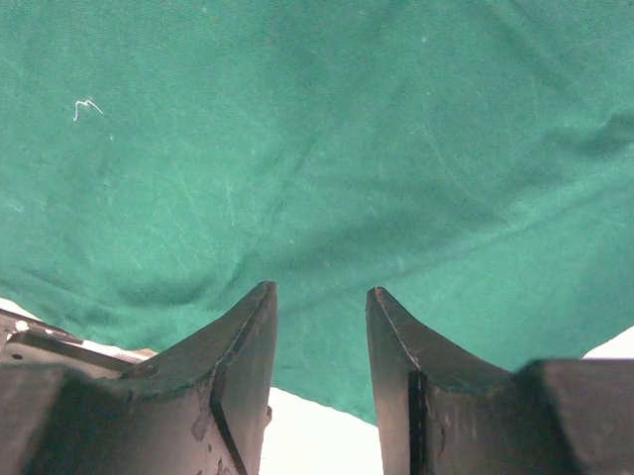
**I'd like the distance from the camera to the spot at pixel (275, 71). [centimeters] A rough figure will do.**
20 cm

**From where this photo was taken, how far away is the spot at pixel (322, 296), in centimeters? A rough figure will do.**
28 cm

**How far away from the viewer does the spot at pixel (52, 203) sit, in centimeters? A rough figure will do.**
23 cm

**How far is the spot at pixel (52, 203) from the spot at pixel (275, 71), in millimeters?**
139 mm

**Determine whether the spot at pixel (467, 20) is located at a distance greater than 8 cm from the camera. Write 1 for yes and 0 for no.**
1

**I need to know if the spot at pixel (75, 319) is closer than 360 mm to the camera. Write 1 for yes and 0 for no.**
1

